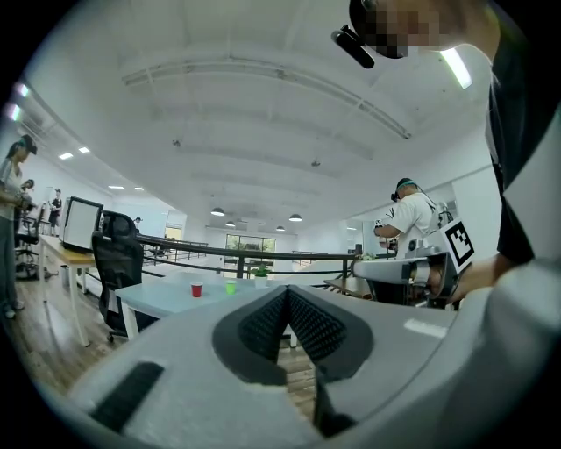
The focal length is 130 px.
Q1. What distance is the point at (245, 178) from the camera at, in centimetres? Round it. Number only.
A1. 474

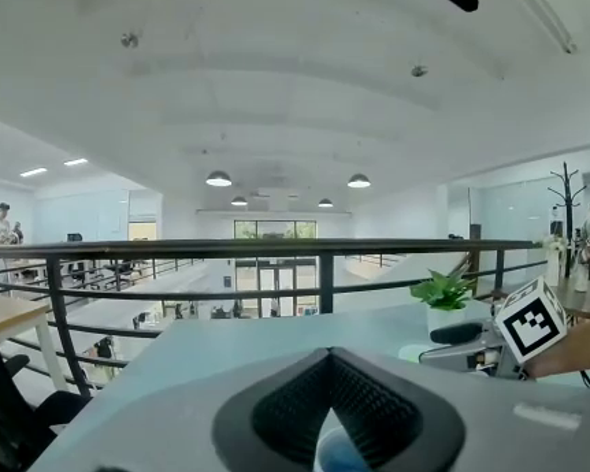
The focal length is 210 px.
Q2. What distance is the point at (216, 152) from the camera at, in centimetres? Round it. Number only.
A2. 511

